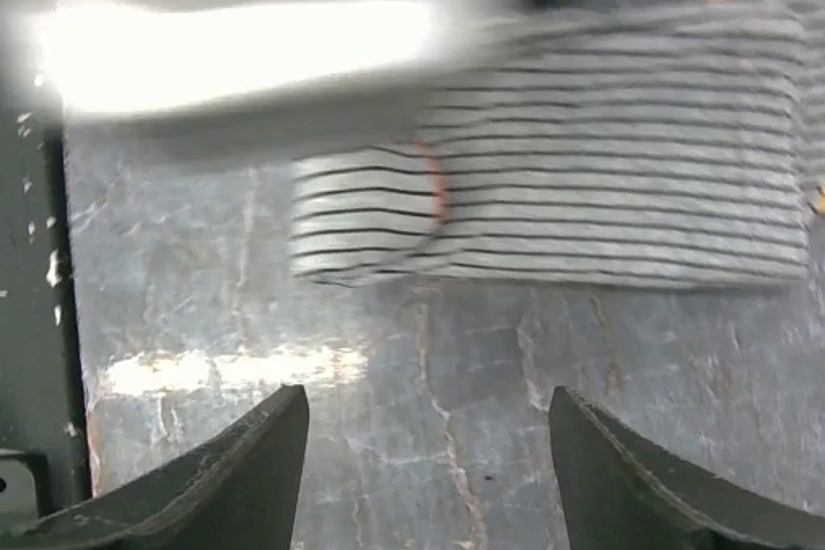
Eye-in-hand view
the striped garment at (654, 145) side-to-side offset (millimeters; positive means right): +85
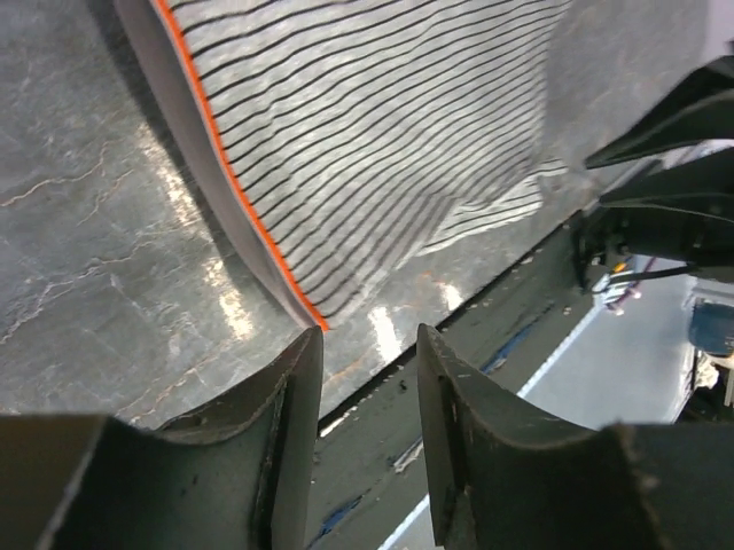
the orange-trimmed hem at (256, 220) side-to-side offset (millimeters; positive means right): -49
